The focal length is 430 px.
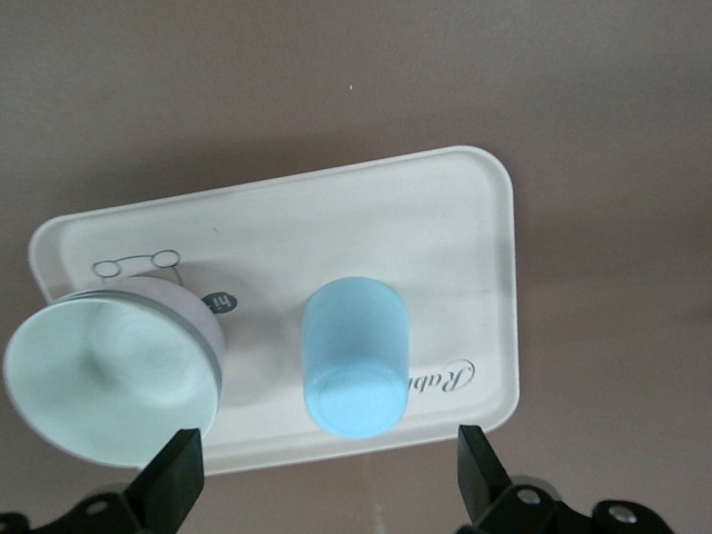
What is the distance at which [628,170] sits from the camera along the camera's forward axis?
0.270m

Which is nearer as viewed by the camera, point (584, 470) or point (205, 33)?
point (205, 33)

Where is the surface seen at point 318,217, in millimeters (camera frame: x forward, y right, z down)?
(275, -26, -35)

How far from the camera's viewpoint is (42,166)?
0.259m

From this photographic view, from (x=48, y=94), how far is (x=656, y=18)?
344mm

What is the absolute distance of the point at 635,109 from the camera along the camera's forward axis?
256mm

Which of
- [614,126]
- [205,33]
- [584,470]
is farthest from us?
[584,470]

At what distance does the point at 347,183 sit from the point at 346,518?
11.81 inches

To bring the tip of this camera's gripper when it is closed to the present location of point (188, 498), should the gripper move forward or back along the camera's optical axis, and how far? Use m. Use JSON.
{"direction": "back", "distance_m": 0.026}

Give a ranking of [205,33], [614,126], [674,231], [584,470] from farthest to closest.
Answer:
[584,470], [674,231], [614,126], [205,33]

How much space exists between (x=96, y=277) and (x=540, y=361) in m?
0.321

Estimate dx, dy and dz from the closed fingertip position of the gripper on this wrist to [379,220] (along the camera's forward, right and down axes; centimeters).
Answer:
(11.3, 2.3, -9.5)

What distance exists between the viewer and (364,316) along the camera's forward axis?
0.252m

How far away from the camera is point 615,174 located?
27.1cm

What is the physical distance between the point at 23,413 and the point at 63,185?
13.9 centimetres

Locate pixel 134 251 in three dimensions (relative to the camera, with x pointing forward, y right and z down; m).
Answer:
(0.280, -0.147, -0.013)

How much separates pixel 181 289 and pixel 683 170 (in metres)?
0.330

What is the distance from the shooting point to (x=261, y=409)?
33.3 centimetres

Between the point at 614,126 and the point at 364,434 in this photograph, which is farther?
the point at 614,126

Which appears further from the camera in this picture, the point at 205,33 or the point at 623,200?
the point at 623,200

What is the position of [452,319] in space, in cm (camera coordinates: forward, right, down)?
(30.7, 6.6, 3.4)

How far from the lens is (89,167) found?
260mm

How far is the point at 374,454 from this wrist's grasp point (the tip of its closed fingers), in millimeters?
211

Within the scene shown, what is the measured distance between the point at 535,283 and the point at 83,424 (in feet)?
1.032

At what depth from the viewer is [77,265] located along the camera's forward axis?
0.928 feet

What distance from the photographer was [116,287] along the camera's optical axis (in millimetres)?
250

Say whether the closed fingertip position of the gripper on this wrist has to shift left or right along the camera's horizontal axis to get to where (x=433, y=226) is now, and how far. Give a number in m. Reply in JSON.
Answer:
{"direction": "right", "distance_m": 0.058}
